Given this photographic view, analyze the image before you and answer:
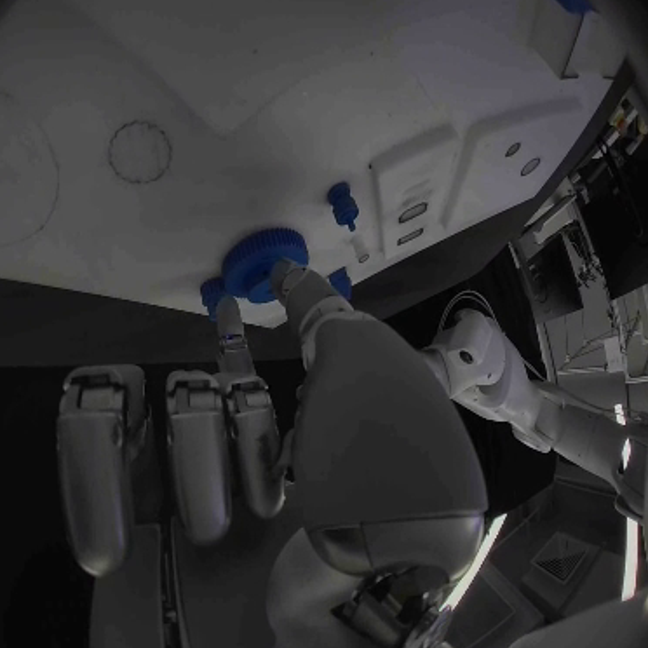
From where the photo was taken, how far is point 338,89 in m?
0.07

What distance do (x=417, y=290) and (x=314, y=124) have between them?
42.0cm

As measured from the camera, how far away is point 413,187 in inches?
5.40

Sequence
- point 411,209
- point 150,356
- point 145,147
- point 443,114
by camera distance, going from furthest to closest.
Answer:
1. point 150,356
2. point 411,209
3. point 443,114
4. point 145,147

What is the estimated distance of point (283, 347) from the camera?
44.2cm

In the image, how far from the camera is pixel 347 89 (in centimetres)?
7.6

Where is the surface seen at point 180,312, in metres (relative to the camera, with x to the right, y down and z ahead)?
(-0.121, -0.010, 0.174)

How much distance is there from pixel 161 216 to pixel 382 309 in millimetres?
460

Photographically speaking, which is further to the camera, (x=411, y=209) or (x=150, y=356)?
(x=150, y=356)

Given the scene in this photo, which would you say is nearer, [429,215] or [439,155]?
[439,155]

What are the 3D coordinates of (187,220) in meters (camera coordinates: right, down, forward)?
(-0.065, -0.042, 0.098)

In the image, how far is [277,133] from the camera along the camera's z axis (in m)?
0.08

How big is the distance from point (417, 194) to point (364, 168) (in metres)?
0.05

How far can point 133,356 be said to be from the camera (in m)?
0.20

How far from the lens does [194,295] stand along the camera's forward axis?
15.8cm

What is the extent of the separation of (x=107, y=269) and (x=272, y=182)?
0.317 ft

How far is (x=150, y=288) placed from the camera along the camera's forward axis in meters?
0.12

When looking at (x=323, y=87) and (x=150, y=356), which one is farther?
(x=150, y=356)

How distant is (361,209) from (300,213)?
45 millimetres

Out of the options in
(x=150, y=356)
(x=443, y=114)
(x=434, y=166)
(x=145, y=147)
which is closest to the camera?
(x=145, y=147)

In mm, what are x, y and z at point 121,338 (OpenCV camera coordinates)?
(-181, 7, 160)

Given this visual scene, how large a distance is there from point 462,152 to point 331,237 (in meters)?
0.10

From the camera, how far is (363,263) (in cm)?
23.9
